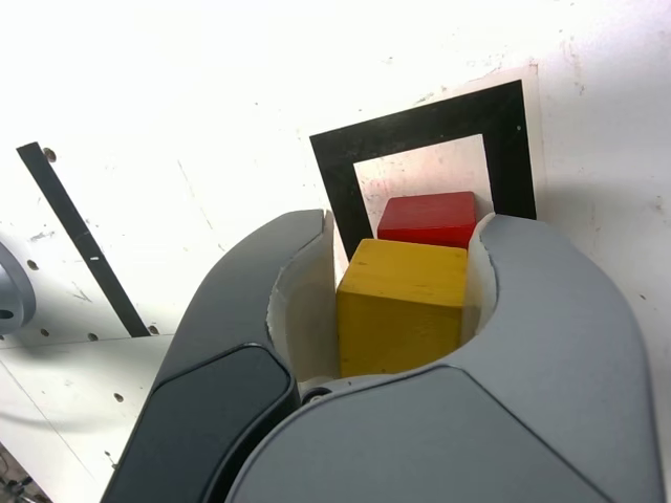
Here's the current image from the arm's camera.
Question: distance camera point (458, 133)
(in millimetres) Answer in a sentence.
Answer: Point (458, 133) sits about 185 millimeters away.

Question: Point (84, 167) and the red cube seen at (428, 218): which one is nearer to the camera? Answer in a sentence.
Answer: The red cube seen at (428, 218) is closest.

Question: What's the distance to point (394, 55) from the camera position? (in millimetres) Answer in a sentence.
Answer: Its depth is about 177 millimeters.

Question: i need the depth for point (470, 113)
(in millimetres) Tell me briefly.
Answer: Maybe 179 millimeters.

